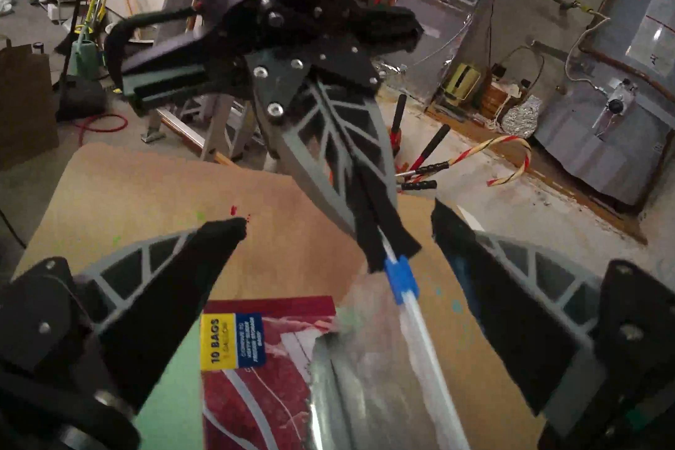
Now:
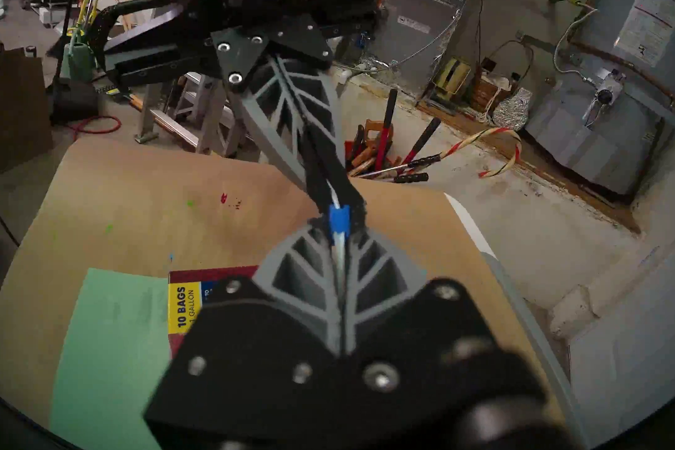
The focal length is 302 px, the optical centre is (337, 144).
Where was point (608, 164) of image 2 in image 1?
[617, 175]
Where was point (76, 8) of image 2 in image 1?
[84, 5]
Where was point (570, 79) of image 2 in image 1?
[581, 87]
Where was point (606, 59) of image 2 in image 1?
[617, 68]
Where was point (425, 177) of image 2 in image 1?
[434, 184]
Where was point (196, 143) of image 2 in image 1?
[203, 144]
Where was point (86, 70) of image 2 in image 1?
[93, 67]
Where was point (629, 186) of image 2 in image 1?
[637, 197]
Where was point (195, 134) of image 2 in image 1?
[201, 135]
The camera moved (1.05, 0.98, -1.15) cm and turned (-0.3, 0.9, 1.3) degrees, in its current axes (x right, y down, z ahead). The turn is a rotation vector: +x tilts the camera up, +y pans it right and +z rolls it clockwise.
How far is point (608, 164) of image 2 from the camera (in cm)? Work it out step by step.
Match in image 1: (617, 175)
Lens distortion: too large to triangulate
Estimated depth ≈ 107.0 cm
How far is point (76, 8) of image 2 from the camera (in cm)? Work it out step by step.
Match in image 1: (84, 5)
Lens distortion: too large to triangulate
Estimated depth ≈ 183.9 cm
